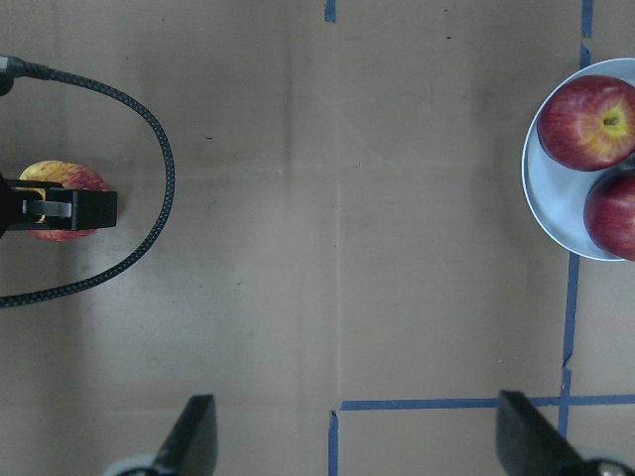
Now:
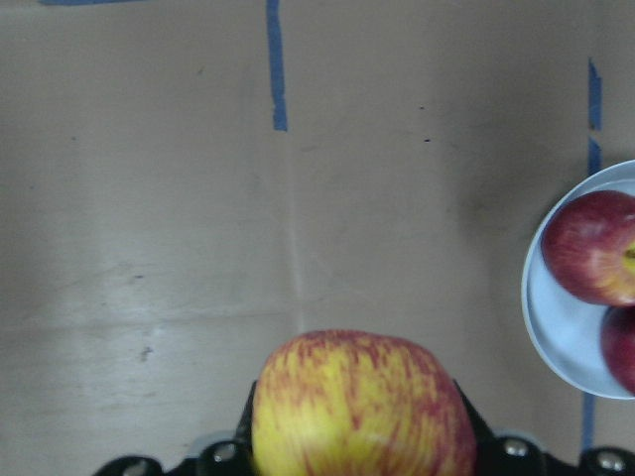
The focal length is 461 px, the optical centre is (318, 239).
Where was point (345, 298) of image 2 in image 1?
[375, 167]
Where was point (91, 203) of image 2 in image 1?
[175, 75]
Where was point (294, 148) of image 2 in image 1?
[341, 38]
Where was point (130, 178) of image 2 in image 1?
[208, 56]
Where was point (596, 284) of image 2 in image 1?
[579, 142]
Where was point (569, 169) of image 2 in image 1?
[563, 68]
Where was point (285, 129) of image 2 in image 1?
[333, 21]
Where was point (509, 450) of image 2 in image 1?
on the gripper
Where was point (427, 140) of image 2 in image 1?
[448, 37]
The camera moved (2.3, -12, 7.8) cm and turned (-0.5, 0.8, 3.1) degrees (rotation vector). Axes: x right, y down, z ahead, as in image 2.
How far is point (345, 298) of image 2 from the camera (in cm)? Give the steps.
Match in image 1: (375, 167)
Lens distortion: small
Corrected for the turn = (375, 167) rotated by (0.5, -0.8, -3.1) degrees = (364, 160)
Shift in y = 160 - 298 = -138 px
Pixels from centre = 160 - 239 = -79 px
Depth = (focal length × move down - pixels from centre × move ahead) / shift = (461 × (-12) - (-79) × 7.8) / (-138) = (-5532 - (-616.2)) / (-138) = -4915.8 / (-138) = 35.6 cm
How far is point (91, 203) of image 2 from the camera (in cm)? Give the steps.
Match in image 1: (175, 75)
Lens distortion: small
Corrected for the turn = (175, 75) rotated by (0.5, -0.8, -3.1) degrees = (159, 78)
Shift in y = 78 - 203 = -125 px
Pixels from centre = 78 - 239 = -161 px
Depth = (focal length × move down - pixels from centre × move ahead) / shift = (461 × (-12) - (-161) × 7.8) / (-125) = (-5532 - (-1255.8)) / (-125) = -4276.2 / (-125) = 34.2 cm
